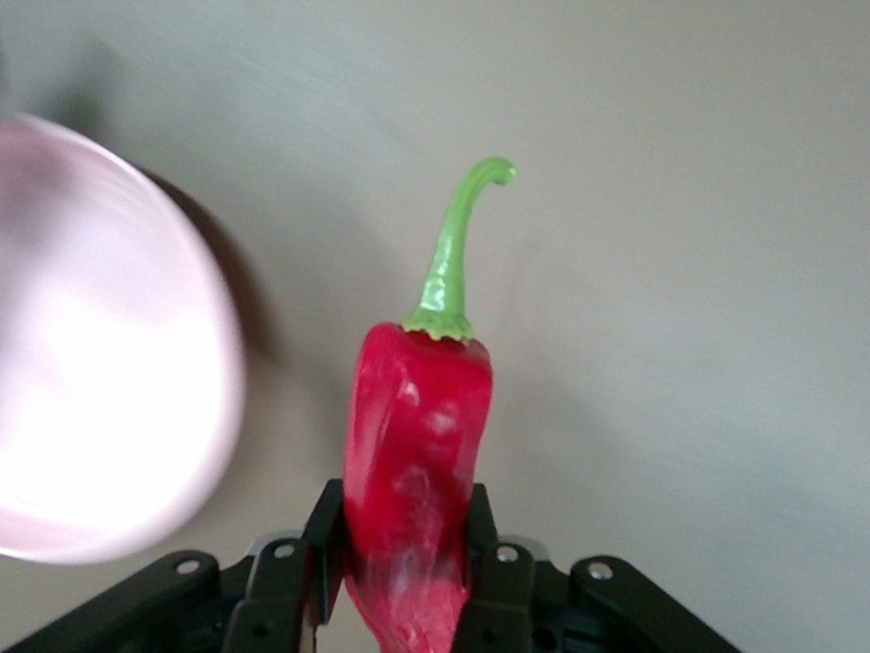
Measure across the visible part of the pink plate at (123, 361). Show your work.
Real size ≈ 18.1 cm
Edges: (121, 161), (121, 554)
Size in pixels = 554 - 161 = 393 px
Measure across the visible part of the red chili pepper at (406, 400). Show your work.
Real size ≈ 3.4 cm
Edges: (353, 394), (486, 410)
Size in pixels = sqrt((486 - 353)^2 + (410 - 394)^2) = 134 px
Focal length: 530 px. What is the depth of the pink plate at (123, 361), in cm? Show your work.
Depth = focal length * real size / size in pixels = 530 * 18.1 / 393 = 24.4 cm
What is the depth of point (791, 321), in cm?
22.9
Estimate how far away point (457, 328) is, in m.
0.133
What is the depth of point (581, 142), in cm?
22.6
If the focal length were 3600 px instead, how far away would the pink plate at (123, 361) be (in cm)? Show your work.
Depth = focal length * real size / size in pixels = 3600 * 18.1 / 393 = 165.8 cm
